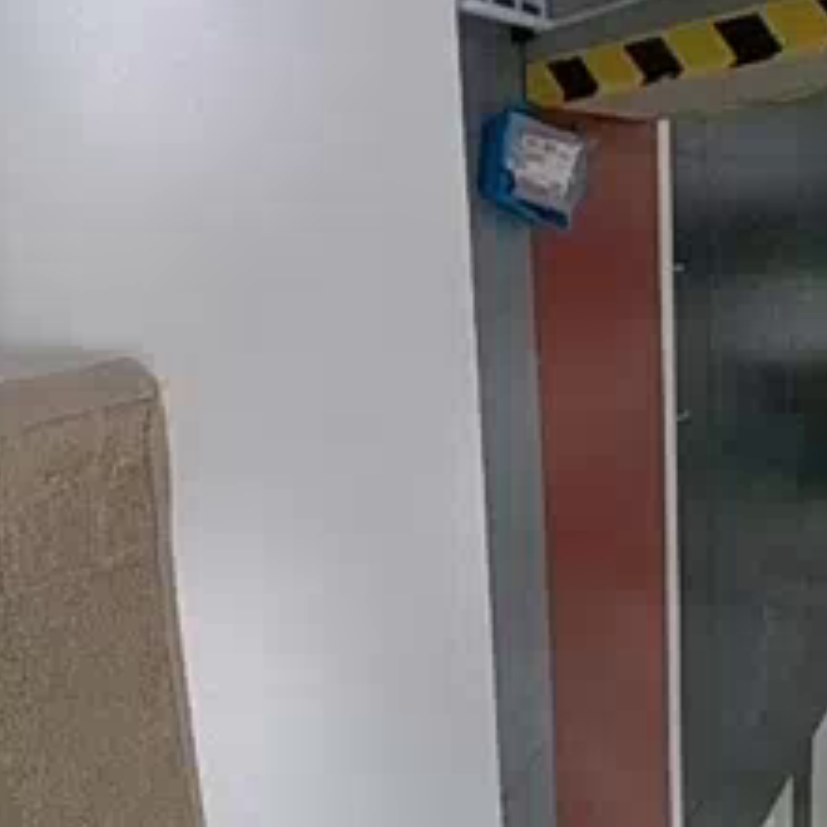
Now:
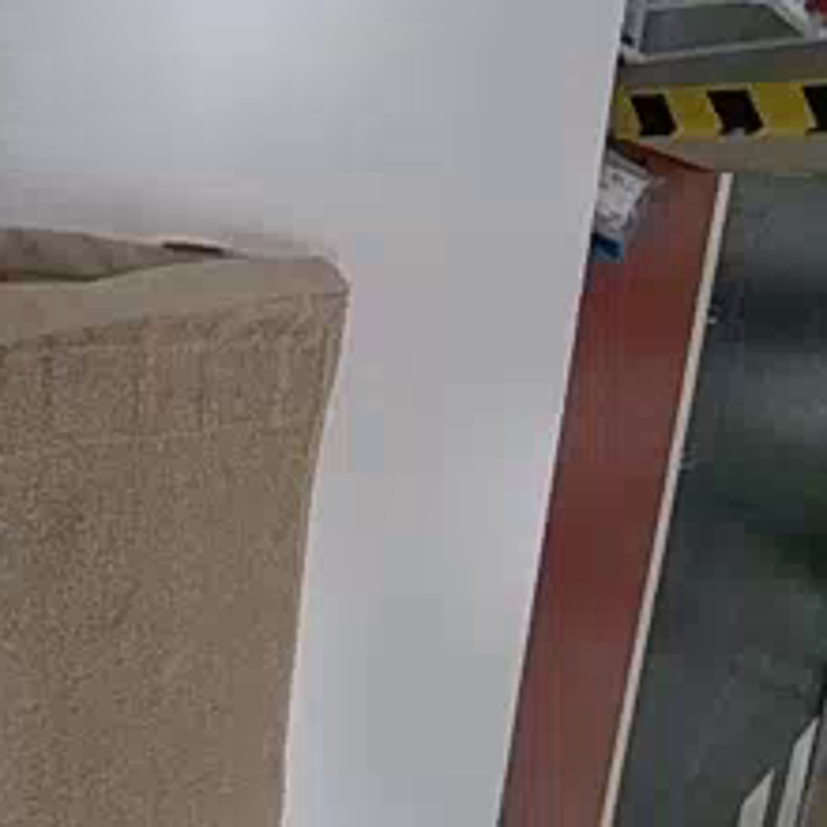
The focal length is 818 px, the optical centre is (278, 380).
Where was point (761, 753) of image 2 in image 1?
[819, 685]
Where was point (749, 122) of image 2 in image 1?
[672, 67]
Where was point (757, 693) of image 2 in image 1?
[802, 626]
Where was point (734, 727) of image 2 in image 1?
[786, 665]
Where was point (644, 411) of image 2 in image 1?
[628, 372]
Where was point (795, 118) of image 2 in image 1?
[712, 56]
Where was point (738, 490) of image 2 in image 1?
[740, 429]
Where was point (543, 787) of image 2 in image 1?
[603, 770]
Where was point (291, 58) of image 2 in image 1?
[28, 153]
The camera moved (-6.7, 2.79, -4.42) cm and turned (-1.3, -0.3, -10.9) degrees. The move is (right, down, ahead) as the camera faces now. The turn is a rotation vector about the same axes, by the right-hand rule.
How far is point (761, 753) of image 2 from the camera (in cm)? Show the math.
Match in image 1: (819, 685)
Lens distortion: small
With the camera's turn undone = (819, 685) rotated by (1.3, 0.3, 10.9) degrees = (755, 761)
Shift in y = 761 − 753 = 8 px, too small to triangulate
Depth ≈ 469.5 cm
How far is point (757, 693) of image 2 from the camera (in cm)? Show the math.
Match in image 1: (802, 626)
Lens distortion: small
With the camera's turn undone = (802, 626) rotated by (1.3, 0.3, 10.9) degrees = (750, 701)
Shift in y = 701 − 693 = 8 px, too small to triangulate
Depth ≈ 435.2 cm
